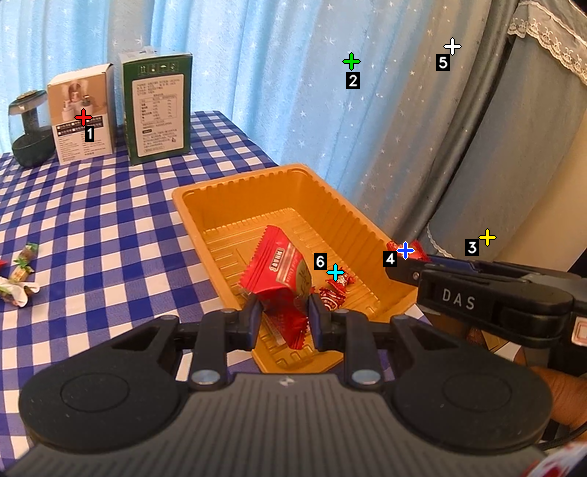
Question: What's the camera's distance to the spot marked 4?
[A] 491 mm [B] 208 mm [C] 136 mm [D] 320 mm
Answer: [B] 208 mm

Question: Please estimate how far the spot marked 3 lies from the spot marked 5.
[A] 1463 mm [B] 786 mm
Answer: [B] 786 mm

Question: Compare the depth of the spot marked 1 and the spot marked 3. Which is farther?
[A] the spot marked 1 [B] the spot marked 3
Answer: [B] the spot marked 3

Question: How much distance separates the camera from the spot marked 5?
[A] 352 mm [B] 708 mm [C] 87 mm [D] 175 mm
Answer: [B] 708 mm

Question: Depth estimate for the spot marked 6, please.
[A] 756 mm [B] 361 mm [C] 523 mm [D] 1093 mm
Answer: [B] 361 mm

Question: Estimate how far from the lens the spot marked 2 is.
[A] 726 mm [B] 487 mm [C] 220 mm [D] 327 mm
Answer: [A] 726 mm

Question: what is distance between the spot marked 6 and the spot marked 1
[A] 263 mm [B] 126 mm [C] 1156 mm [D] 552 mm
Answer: [D] 552 mm

